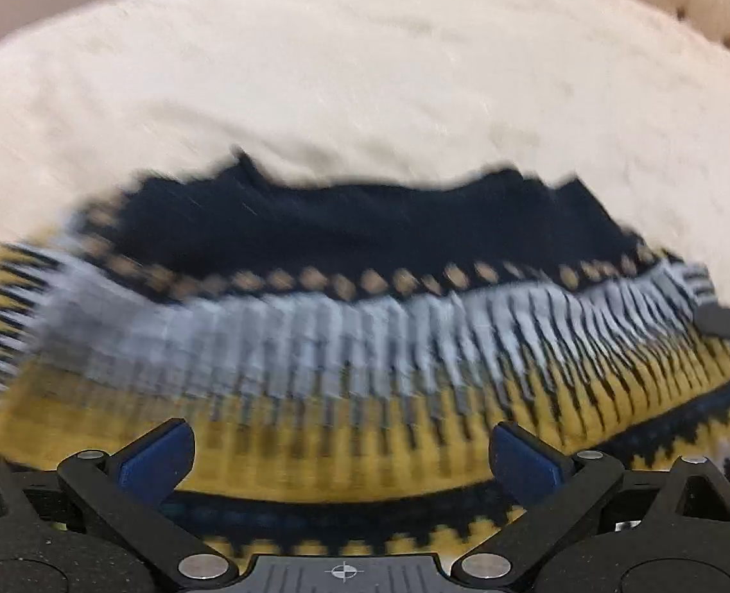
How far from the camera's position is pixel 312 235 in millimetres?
229

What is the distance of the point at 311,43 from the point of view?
1.346 feet

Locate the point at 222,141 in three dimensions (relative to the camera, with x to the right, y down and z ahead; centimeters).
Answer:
(-8.9, -9.9, 28.3)

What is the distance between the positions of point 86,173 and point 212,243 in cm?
11.4

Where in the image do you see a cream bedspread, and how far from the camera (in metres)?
(284, 80), 0.351 metres

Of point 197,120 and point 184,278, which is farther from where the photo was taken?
point 197,120

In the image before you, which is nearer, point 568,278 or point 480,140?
point 568,278

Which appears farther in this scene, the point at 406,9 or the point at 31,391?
the point at 406,9

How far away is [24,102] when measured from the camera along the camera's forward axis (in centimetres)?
28.7

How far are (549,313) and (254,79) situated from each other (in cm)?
28.0

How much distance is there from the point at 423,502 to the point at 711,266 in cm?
31.4

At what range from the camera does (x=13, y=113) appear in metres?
0.276

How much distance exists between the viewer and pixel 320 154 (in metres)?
0.289

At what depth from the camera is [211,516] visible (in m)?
0.137

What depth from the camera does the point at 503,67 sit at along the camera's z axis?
46.5 cm

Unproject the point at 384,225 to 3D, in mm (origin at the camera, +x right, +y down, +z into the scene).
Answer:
(10, -36, 241)

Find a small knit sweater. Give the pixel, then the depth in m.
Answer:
(336,330), 0.196 m

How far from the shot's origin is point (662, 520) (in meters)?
0.066

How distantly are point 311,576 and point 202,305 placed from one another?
0.152m
